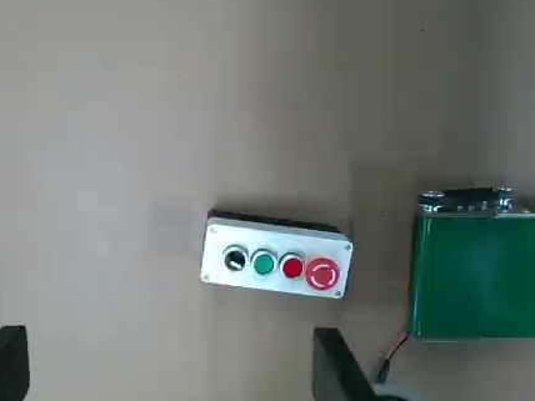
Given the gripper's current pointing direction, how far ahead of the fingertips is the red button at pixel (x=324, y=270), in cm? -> 38.4 cm
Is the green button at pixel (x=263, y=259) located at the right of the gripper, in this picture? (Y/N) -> Y
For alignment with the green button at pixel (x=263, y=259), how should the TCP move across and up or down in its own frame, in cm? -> Right 7.4 cm; down 9.2 cm
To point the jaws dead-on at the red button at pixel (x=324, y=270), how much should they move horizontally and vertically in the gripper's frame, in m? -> Right 0.143 m; down 0.103 m
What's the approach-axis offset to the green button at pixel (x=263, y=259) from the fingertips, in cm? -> 39.1 cm
